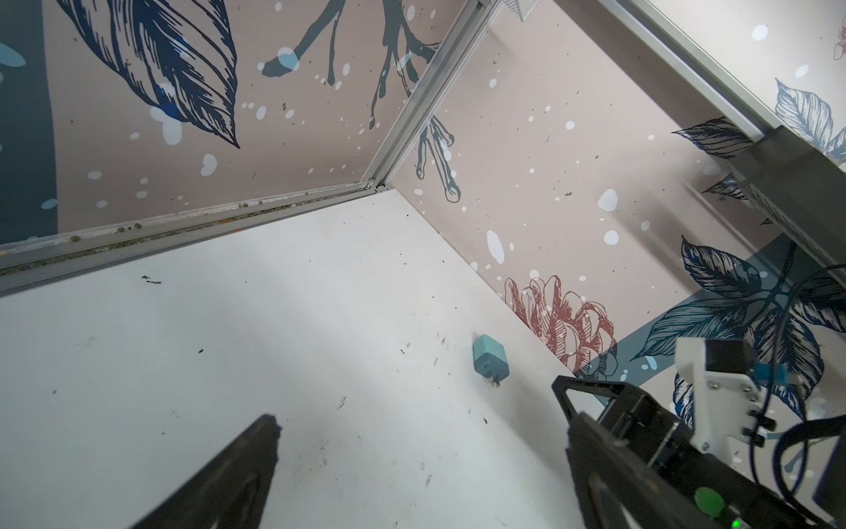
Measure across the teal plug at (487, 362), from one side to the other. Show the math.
Real size: about 5.0 cm
Edges: (480, 374), (500, 344)
Size in pixels = sqrt((500 - 480)^2 + (374 - 344)^2) = 36 px
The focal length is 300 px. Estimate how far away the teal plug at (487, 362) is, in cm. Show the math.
Depth = focal length * real size / size in pixels = 300 * 5.0 / 36 = 41.7 cm
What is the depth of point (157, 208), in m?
0.304
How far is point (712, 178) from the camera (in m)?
0.444
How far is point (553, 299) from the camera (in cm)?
58.1
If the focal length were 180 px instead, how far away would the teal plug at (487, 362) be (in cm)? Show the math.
Depth = focal length * real size / size in pixels = 180 * 5.0 / 36 = 25.0 cm
